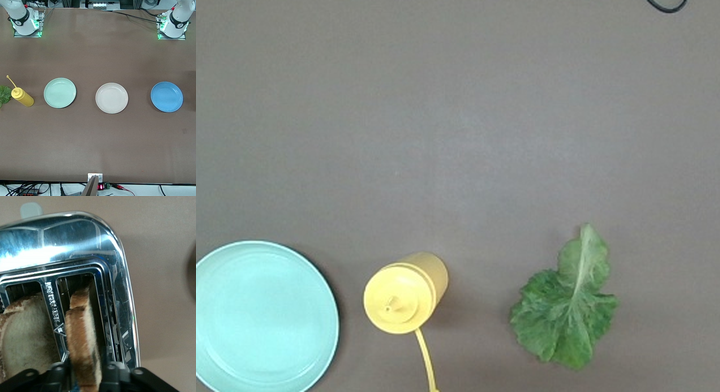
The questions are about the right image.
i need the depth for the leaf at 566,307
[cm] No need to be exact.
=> 59 centimeters
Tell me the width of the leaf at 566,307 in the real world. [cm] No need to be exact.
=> 14 centimeters
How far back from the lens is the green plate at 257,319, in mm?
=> 613 millimeters
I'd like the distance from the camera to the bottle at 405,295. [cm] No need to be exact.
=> 44 centimeters
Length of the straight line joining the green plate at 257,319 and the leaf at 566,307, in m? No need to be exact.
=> 0.37 meters
